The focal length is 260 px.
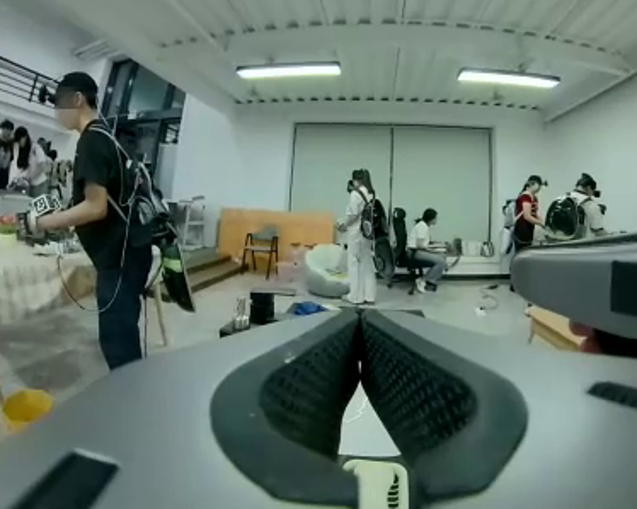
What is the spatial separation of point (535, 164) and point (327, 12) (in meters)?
4.502

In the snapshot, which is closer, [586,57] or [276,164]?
[586,57]

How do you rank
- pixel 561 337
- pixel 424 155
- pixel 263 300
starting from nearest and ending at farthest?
pixel 263 300
pixel 561 337
pixel 424 155

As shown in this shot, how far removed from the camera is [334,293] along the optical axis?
12.007 feet

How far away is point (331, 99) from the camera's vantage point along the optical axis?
13.565 feet

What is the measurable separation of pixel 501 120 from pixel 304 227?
423.8 cm

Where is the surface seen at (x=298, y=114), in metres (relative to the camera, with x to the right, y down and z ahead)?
(-0.431, -2.572, 4.351)

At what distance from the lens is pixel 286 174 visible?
4.634 m

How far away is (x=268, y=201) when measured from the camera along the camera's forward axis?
4.808 metres

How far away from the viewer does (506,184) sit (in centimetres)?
382.1

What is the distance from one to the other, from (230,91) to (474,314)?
5160 millimetres

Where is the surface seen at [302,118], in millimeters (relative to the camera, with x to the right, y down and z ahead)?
(-362, -2501, 4353)

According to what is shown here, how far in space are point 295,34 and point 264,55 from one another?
0.761 meters

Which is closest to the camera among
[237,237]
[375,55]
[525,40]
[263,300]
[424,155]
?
[263,300]

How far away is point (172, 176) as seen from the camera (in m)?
5.144

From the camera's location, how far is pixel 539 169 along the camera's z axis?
3.602m

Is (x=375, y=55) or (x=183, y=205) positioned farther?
(x=183, y=205)

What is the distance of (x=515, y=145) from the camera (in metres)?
3.624

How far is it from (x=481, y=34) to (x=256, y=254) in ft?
15.472

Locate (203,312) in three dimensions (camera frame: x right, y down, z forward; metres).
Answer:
(-1.302, 0.689, 2.963)

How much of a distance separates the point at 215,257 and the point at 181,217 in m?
1.067

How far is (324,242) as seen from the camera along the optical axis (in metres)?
4.587

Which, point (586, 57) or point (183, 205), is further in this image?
point (183, 205)
